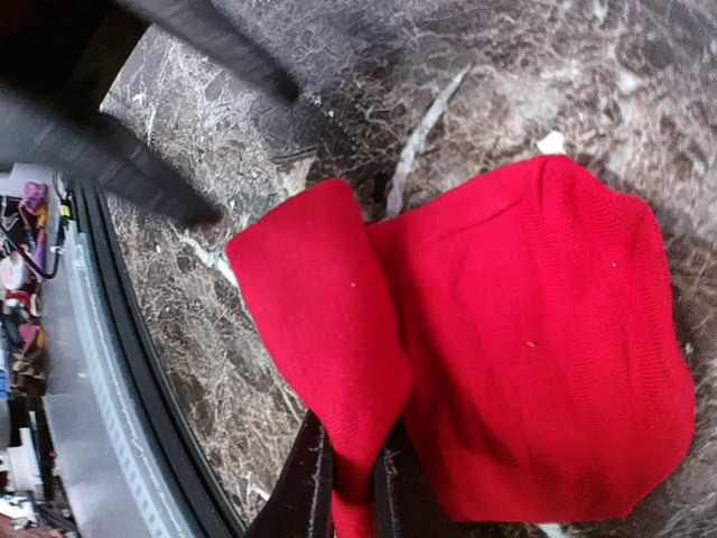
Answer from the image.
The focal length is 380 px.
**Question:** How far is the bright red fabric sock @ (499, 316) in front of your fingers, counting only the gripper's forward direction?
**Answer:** 0.005 metres

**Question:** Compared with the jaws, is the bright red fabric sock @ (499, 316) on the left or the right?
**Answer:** right

